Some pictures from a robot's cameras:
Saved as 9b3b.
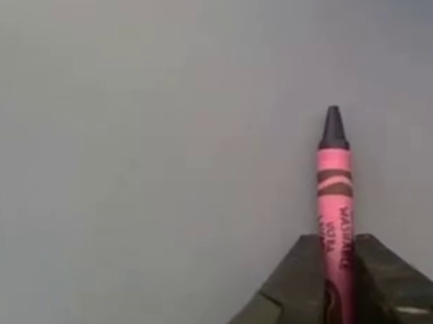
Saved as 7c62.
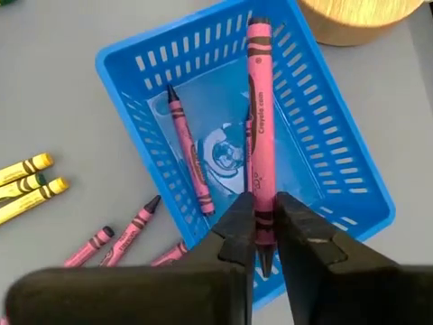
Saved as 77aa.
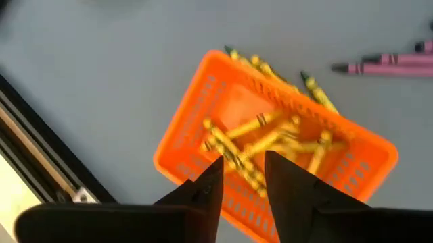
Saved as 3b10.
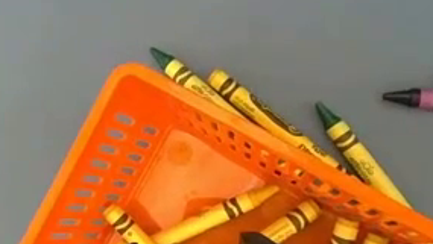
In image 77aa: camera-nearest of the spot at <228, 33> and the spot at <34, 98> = spot at <228, 33>
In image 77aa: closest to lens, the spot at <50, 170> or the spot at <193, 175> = spot at <193, 175>
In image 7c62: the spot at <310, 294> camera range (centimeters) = 7.1
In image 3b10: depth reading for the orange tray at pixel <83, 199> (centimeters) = 20.0
